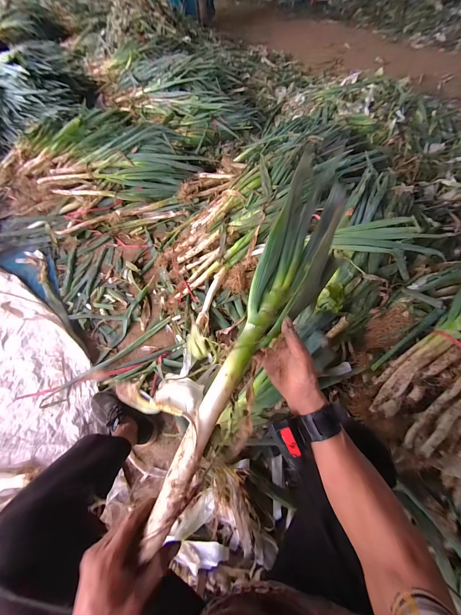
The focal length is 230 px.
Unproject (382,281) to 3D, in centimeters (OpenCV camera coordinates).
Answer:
(50.2, -8.4, 77.3)

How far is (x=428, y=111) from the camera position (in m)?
1.624

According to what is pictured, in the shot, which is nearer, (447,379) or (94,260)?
(447,379)

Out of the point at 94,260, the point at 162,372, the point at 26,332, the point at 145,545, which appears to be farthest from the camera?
the point at 94,260

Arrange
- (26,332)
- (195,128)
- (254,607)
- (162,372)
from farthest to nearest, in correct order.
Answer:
1. (195,128)
2. (26,332)
3. (162,372)
4. (254,607)

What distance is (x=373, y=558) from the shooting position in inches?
10.58

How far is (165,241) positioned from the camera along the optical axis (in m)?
1.256

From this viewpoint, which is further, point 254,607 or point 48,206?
point 48,206

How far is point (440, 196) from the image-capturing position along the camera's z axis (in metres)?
1.282

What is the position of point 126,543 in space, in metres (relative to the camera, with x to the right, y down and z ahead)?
(-0.116, 0.263, 0.261)

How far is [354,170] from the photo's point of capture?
3.596 ft

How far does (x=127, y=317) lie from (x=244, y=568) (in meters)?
0.873

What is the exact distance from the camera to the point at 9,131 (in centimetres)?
188.9

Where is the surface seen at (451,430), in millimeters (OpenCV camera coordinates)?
(500, 278, 531)

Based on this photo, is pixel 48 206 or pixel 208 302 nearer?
pixel 208 302

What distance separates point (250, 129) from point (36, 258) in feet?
5.799

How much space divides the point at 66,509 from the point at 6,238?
4.878ft

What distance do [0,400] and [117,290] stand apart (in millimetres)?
559

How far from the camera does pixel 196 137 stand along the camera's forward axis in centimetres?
178.8

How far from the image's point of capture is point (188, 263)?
43.85 inches

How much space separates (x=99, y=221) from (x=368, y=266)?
1336 mm

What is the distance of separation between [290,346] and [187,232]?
39.71 inches

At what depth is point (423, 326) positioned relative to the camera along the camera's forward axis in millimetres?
732
